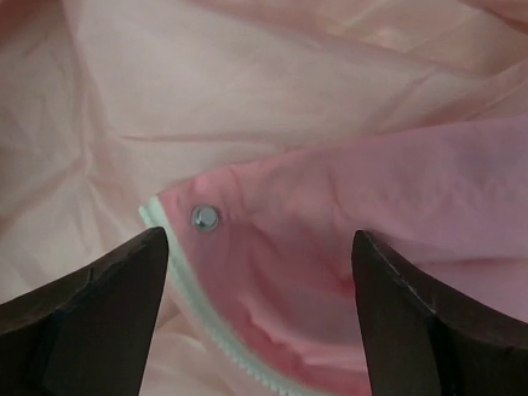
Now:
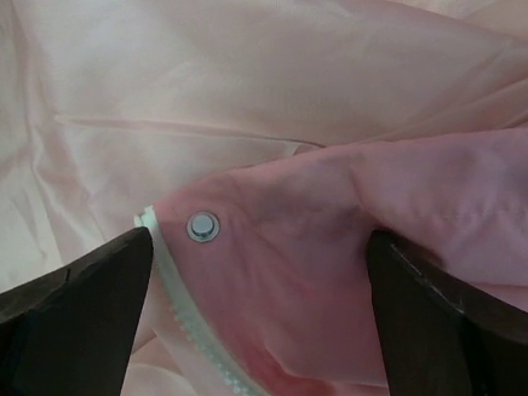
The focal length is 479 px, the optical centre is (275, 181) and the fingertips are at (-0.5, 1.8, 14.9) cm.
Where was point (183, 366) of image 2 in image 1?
[198, 333]
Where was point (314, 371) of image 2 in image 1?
[298, 335]
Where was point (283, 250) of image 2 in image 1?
[273, 237]
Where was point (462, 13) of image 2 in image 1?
[406, 48]
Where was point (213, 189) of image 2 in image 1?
[213, 183]
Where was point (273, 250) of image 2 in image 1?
[265, 236]
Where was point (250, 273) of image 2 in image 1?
[245, 257]
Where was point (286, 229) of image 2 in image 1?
[276, 218]
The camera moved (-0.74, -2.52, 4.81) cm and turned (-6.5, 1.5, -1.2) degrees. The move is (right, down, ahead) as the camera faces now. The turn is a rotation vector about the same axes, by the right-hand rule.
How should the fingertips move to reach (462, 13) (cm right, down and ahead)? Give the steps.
Match in image 1: (406, 48)
Lens distortion: small
Without the rotation = (406, 48) rotated by (6.5, -1.5, 1.2) degrees = (401, -9)
Parallax in x = 401 - 462 = -61 px
Pixels from centre = 401 - 275 = 126 px
Depth = (focal length * move right - pixels from centre * move ahead) / parallax = (479 * (-0.74) - 126 * 4.81) / (-61) = (-354.46 - 606.06) / (-61) = -960.52 / (-61) = 15.7 cm
Right of the camera = (x - centre x) * depth / focal length = (462 - 275) * 15.7 / 479 = 6.1 cm
Down from the camera = (y - centre y) * depth / focal length = (13 - 181) * 15.7 / 479 = -5.5 cm
Offset = (right, down, depth) - fingertips = (6.1, -5.5, 15.7) - (-0.5, 1.8, 14.9) = (6.6, -7.3, 0.8) cm
Between the fingers? no
